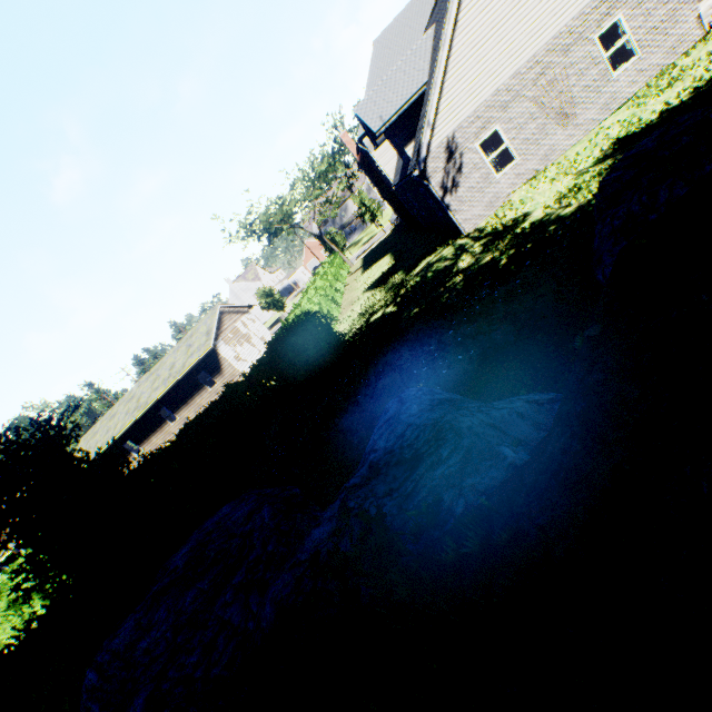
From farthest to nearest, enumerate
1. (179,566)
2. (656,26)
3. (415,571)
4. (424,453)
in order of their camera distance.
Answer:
1. (656,26)
2. (179,566)
3. (424,453)
4. (415,571)

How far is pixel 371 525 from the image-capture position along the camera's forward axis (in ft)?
6.61

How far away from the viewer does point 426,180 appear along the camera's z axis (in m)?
14.7

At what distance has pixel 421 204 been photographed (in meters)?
20.0

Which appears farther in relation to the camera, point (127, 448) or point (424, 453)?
point (127, 448)

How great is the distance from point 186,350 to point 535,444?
3129 centimetres

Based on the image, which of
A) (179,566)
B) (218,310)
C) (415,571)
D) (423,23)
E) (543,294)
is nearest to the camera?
(415,571)

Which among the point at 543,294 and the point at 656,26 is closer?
the point at 543,294

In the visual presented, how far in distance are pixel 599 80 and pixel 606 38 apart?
1.43m

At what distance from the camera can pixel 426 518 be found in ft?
6.16

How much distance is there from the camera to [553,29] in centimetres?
1254

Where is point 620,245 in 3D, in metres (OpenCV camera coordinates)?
(2.87, -1.20, 3.87)

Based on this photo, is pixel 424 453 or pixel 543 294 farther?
pixel 543 294

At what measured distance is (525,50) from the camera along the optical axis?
1277cm

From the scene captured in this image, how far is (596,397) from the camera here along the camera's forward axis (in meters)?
1.31

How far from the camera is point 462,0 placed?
12.3 m

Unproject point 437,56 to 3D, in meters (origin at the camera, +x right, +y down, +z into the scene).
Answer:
(2.86, -10.49, 12.45)

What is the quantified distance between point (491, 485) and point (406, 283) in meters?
13.9

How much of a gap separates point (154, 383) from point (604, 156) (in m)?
32.9

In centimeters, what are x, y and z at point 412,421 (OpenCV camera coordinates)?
(40, 46, 253)

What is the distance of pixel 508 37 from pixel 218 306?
26.2 metres

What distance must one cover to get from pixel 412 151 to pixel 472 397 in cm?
1291

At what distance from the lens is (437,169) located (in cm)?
1421
